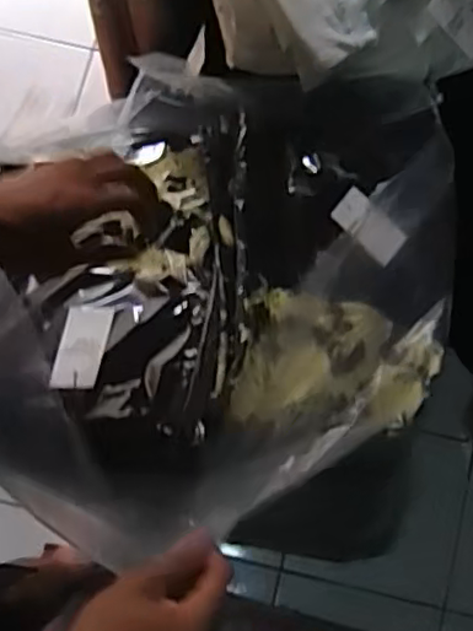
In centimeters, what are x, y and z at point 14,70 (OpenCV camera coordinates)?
(-45.7, -50.5, 154.5)

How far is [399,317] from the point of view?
0.752 m

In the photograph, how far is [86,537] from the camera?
61.2cm

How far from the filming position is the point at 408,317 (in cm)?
75.4

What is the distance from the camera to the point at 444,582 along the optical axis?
50.34 inches

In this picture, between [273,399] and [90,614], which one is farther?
[273,399]

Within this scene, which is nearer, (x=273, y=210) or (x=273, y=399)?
(x=273, y=399)

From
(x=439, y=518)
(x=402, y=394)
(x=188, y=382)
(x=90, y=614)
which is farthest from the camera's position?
(x=439, y=518)

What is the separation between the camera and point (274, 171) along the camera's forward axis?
0.784 metres

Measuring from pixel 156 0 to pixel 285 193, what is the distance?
0.440 m

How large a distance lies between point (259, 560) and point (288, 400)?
734 millimetres

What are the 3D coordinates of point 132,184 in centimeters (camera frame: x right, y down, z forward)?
(-8.4, -10.6, 60.3)

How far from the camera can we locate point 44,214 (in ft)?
1.832

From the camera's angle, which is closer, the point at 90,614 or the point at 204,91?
the point at 90,614

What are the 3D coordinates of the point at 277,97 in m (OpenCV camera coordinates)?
(0.044, -0.230, 0.773)

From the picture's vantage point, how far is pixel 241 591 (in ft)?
4.263

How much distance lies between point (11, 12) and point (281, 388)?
123.0cm

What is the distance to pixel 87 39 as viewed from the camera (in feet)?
4.983

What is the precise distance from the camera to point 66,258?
0.584 meters

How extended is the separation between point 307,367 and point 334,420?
0.229ft

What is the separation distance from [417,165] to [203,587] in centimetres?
43.5

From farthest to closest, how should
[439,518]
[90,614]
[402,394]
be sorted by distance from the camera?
[439,518] > [402,394] > [90,614]

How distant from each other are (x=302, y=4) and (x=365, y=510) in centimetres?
61.1
